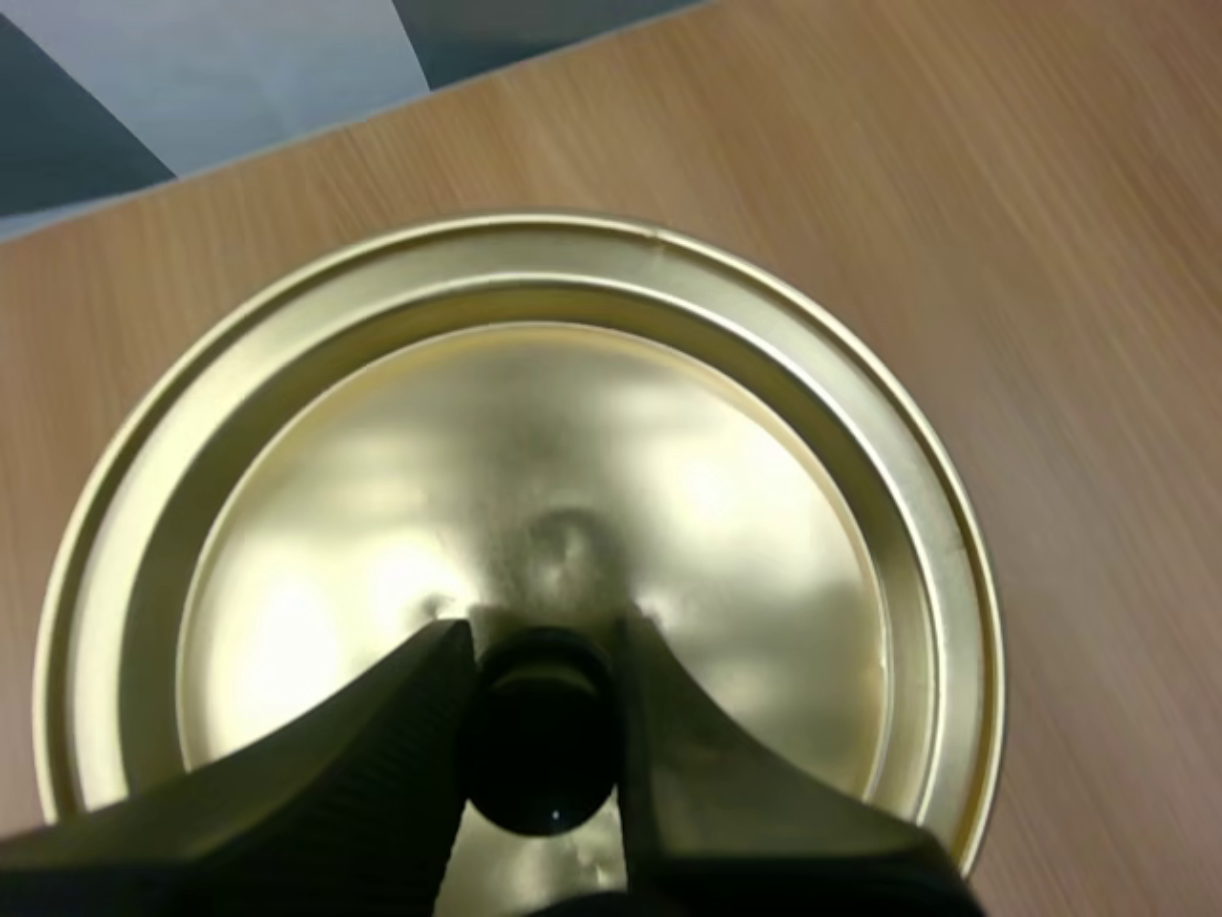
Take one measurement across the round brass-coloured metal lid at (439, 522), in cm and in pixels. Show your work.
Real size ≈ 16.9 cm
Edge pixels: (81, 502), (984, 553)
Size in the image = sqrt((984 - 81)^2 + (553 - 502)^2) = 904 px
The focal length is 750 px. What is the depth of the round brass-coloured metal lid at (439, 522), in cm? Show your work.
Distance from the camera = focal length * real size / size in the image = 750 * 16.9 / 904 = 14.0 cm
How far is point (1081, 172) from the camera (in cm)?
32.6
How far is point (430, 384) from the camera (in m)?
0.150
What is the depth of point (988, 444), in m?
0.295
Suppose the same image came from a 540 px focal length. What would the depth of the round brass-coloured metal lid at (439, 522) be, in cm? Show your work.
Distance from the camera = focal length * real size / size in the image = 540 * 16.9 / 904 = 10.1 cm
